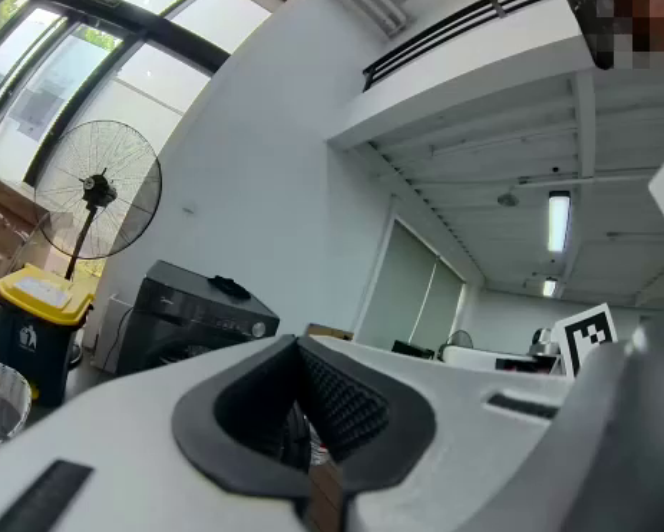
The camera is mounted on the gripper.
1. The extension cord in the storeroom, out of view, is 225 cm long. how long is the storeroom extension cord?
The storeroom extension cord is 225 cm long.
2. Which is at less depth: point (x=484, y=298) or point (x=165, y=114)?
point (x=165, y=114)
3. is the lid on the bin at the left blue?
No, the bin lid is yellow.
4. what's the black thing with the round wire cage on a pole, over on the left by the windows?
It's a pedestal fan.
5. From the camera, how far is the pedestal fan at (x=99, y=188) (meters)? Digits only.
0.69
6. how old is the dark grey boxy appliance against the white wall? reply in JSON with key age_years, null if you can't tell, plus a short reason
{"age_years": null, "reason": "can't tell the appliance's age from a photo"}
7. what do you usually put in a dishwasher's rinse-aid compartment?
Rinse aid liquid
